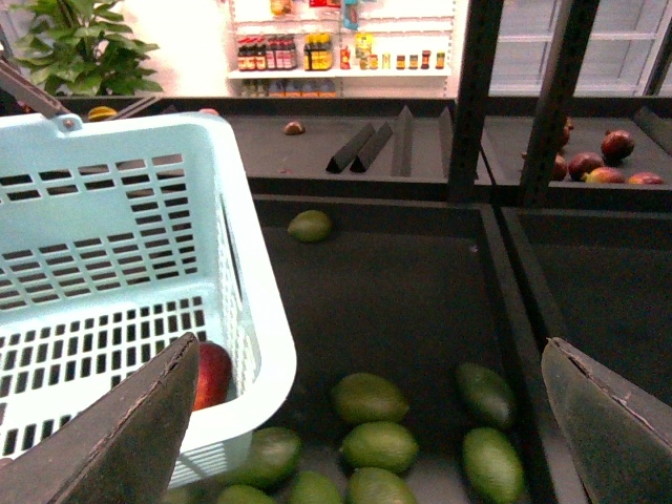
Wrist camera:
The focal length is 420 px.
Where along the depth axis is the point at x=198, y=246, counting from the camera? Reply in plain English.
The z-distance from the camera to the point at x=198, y=246 is 0.443 meters.
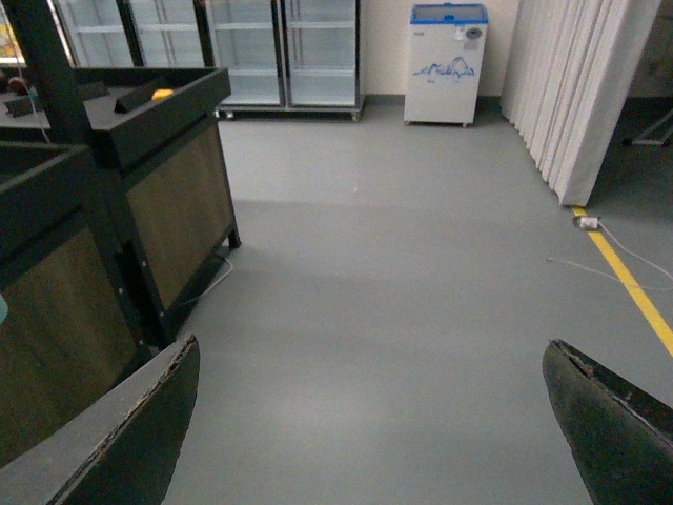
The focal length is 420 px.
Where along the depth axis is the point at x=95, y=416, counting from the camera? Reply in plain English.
The z-distance from the camera to the point at x=95, y=416 is 0.071 meters.
